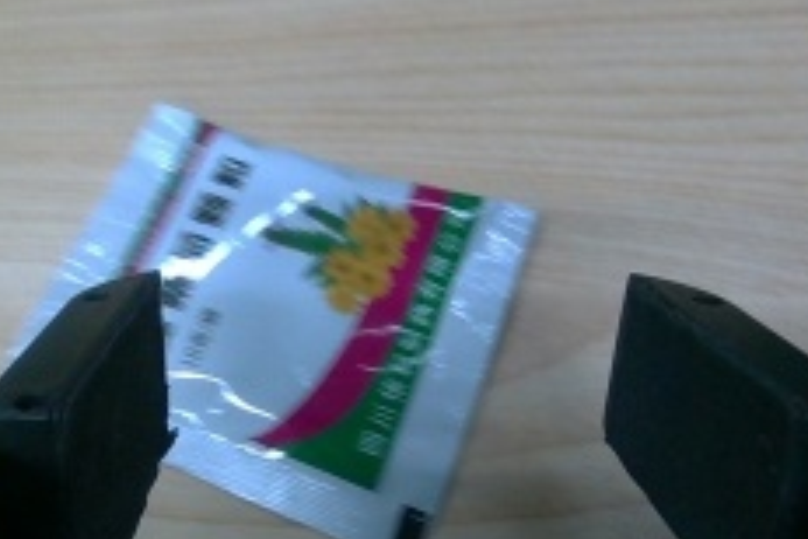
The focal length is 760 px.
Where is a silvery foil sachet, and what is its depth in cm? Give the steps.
Location: (309, 337)
Edges: (213, 481), (321, 163)
Apparent span = √((321 - 213)² + (481 - 163)²) = 336 px
Real span ≈ 6.5 cm
Distance = focal length × real span / apparent span = 760 × 6.5 / 336 = 14.7 cm
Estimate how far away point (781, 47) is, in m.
0.155
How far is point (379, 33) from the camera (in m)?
0.173
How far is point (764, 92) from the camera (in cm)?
15.1
